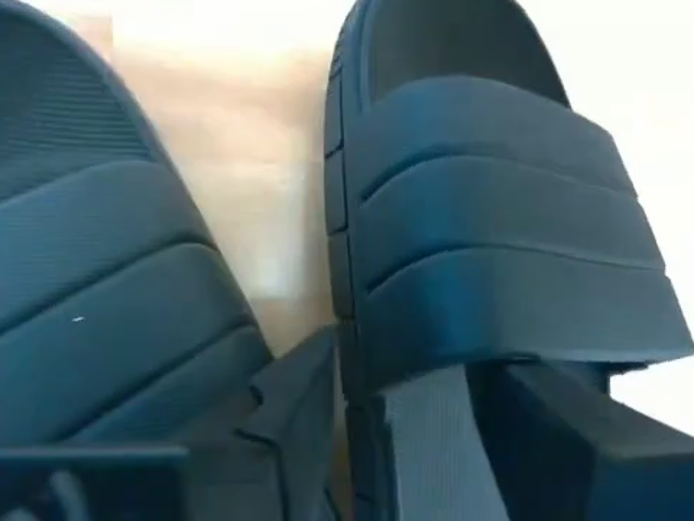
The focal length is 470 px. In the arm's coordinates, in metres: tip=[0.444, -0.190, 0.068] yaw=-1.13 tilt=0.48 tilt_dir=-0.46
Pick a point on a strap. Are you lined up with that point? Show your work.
Strap: pixel (500, 261)
Where the gripper would land: (402, 347)
Gap right in the picture ≈ 0.010 m
Gap up in the picture ≈ 0.022 m
Picture right, in the arm's axes = (cos(yaw), sin(yaw)) = (cos(-1.13), sin(-1.13)) = (0.427, -0.904)
Picture up, in the arm's axes = (-sin(yaw), cos(yaw)) = (0.904, 0.427)
Move = gap right * picture right + gap up * picture up = 0.010 * (0.427, -0.904) + 0.022 * (0.904, 0.427) = (0.024, 0.000) m
Target = tip + move = (0.444, -0.190) + (0.024, 0.000) = (0.468, -0.190) m
Length of the move = sqrt(0.024^2 + 0.000^2) = 0.024 m
Lined up (within 0.02 m)? 0.024 >= 0.02, so no
